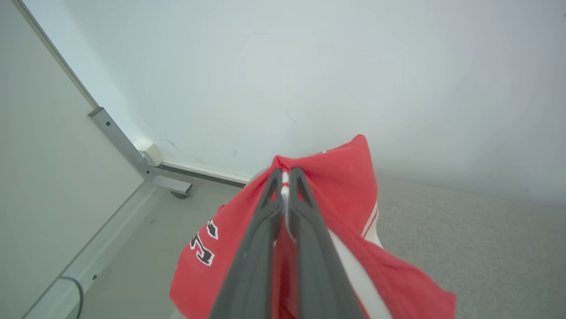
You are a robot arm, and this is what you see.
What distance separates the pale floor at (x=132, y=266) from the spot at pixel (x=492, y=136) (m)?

1.018 m.

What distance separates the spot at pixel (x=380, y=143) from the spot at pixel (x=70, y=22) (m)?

0.813 m.

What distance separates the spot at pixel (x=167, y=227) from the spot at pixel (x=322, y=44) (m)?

0.758 m.

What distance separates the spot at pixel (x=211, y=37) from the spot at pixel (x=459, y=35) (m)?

0.444 m.

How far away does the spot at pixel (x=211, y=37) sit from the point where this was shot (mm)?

430 mm.

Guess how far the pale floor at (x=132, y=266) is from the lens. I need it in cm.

67.5 cm.

